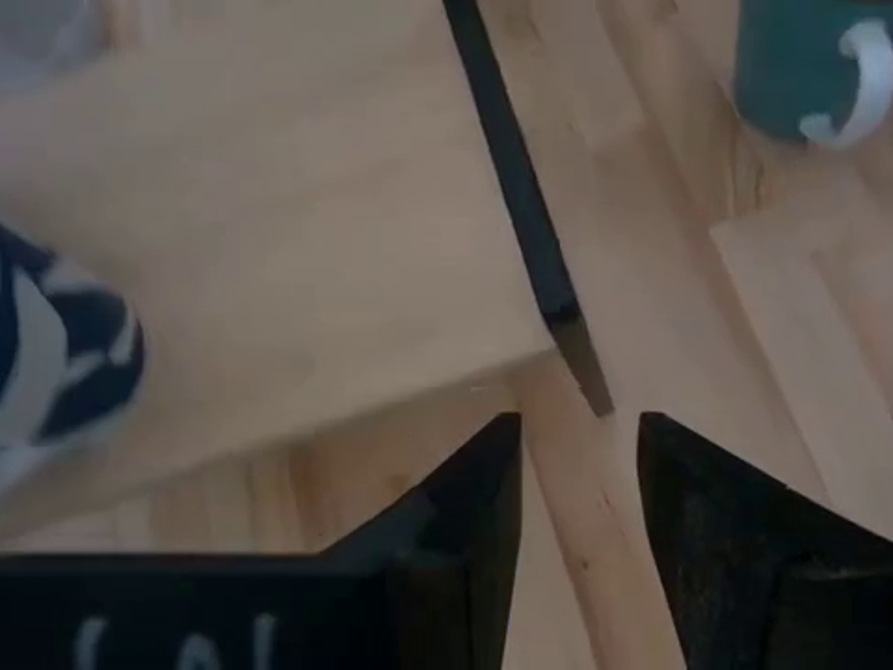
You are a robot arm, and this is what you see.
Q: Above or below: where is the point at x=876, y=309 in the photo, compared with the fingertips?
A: above
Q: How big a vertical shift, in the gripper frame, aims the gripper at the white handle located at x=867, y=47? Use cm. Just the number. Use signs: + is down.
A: -8.7
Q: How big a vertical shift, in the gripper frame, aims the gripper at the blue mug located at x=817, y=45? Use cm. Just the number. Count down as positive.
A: -9.0
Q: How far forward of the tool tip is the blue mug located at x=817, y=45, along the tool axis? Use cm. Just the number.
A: 21.6
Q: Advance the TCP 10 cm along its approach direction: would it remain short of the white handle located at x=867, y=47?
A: yep
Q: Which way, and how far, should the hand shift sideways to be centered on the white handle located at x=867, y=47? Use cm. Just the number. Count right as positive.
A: 13.5
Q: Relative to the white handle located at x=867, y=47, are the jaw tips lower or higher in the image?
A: lower
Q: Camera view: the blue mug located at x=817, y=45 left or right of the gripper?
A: right
